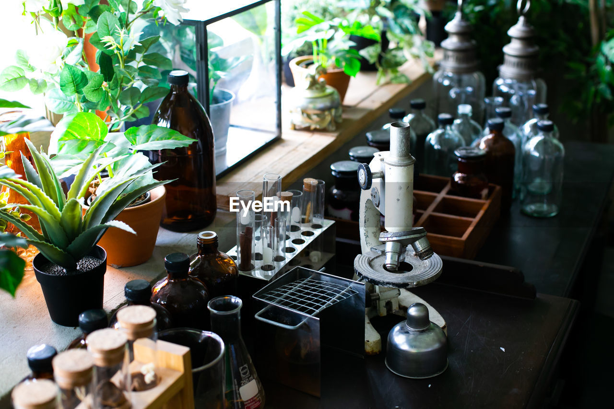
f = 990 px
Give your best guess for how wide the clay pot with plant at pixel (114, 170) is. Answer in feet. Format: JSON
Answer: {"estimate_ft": 0.5}
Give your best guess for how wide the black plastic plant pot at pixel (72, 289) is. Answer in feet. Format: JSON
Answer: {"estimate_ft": 0.3}
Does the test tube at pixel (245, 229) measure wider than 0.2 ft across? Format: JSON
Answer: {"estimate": false}
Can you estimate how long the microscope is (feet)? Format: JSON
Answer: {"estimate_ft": 0.9}
